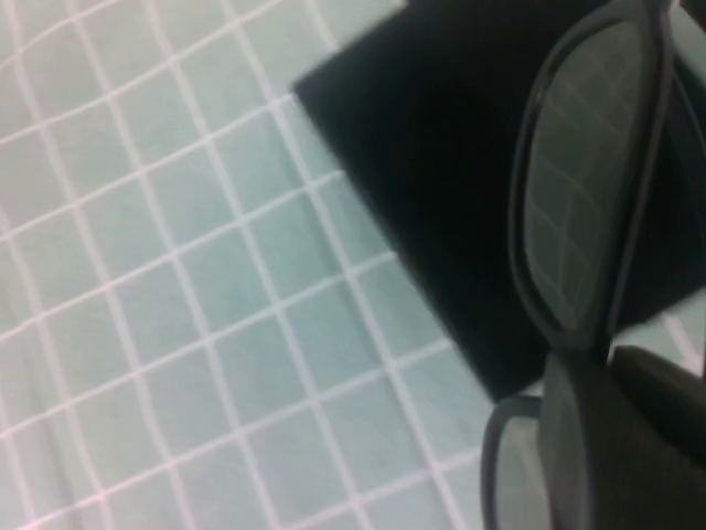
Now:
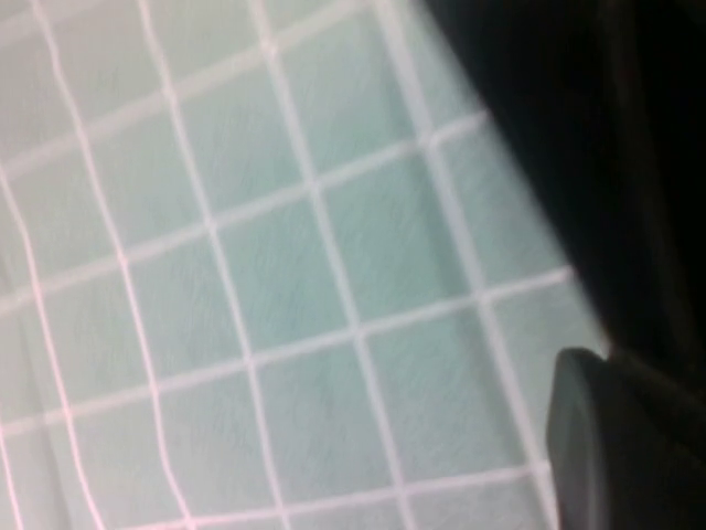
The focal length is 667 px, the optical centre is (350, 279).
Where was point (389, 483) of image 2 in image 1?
[307, 393]
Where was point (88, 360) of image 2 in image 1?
[82, 357]
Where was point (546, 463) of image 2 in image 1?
[396, 361]
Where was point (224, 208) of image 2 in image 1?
[183, 241]
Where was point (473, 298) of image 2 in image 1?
[346, 275]
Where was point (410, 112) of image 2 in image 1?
[299, 175]
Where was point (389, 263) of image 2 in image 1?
[295, 261]
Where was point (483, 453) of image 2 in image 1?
[361, 363]
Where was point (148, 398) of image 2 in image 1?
[132, 375]
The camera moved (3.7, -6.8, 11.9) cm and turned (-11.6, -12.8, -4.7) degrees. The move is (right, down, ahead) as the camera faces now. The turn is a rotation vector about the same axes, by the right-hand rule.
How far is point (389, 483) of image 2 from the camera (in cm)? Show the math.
In image 1: (307, 393)
Lens distortion: small
Corrected for the turn = (307, 393) rotated by (11.6, 12.8, 4.7) degrees = (453, 259)
Parallax in y = 259 − 483 = -224 px
Pixels from centre = 259 − 279 = -20 px
Depth = (focal length × move down − pixels from centre × move ahead) / parallax = (667 × (-6.8) − (-20) × 11.9) / (-224) = (-4535.6 − (-238)) / (-224) = -4297.6 / (-224) = 19.2 cm
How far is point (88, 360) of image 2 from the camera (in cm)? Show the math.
In image 1: (82, 357)
Lens distortion: small
Corrected for the turn = (82, 357) rotated by (11.6, 12.8, 4.7) degrees = (244, 205)
Parallax in x = 244 − 88 = 156 px
Pixels from centre = 244 − 350 = -106 px
Depth = (focal length × move right − pixels from centre × move ahead) / parallax = (667 × 3.7 − (-106) × 11.9) / 156 = (2467.9 − (-1261.4)) / 156 = 3729.3 / 156 = 23.9 cm
